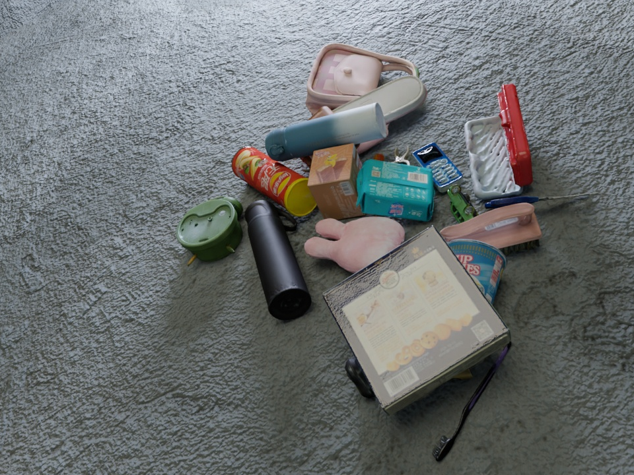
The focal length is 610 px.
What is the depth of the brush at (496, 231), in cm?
90.9
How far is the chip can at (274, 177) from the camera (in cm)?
114.5
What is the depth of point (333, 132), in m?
1.06
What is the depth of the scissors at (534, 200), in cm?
93.6
